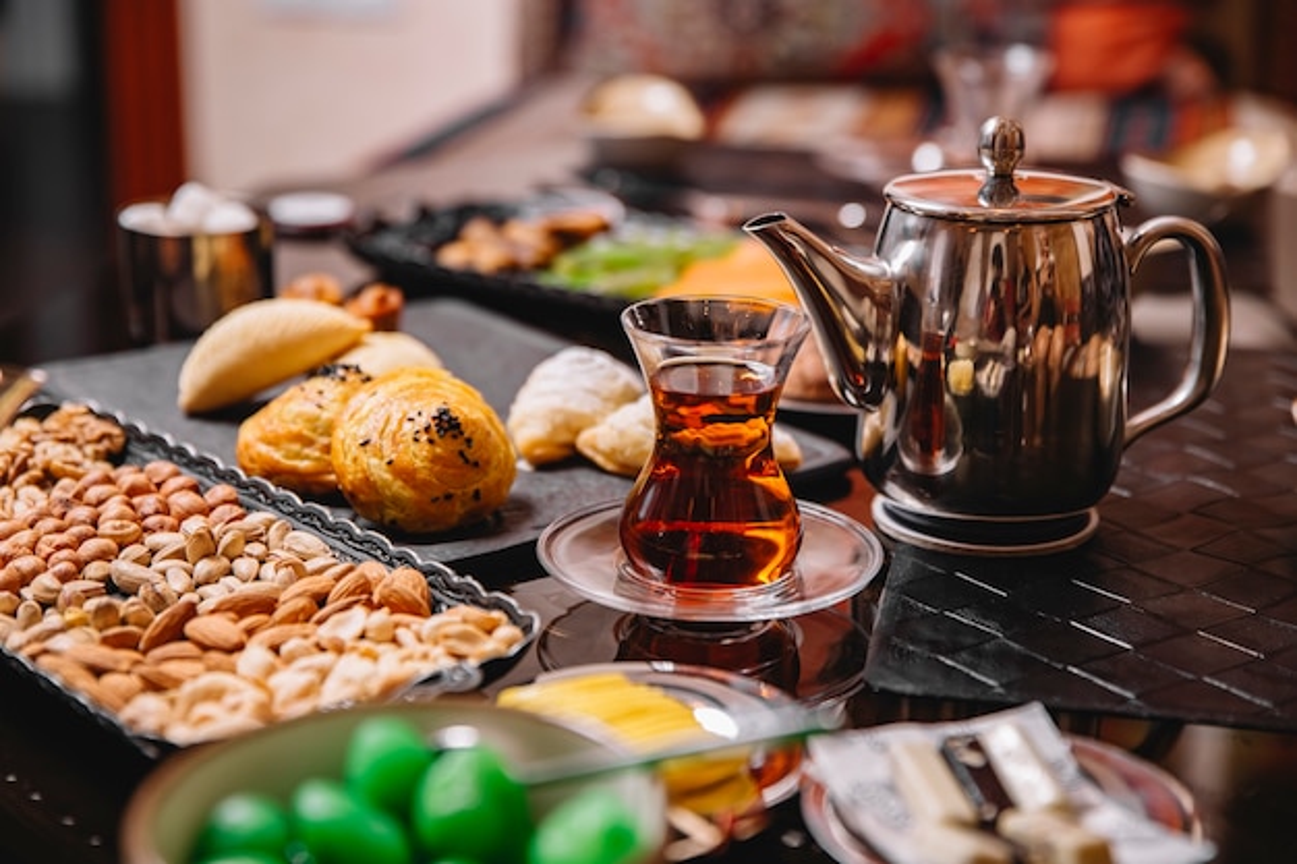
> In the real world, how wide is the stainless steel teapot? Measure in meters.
Looks like 0.176 meters.
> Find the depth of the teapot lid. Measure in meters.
0.907 meters from the camera.
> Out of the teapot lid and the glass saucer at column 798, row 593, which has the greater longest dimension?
The glass saucer, at its longest.
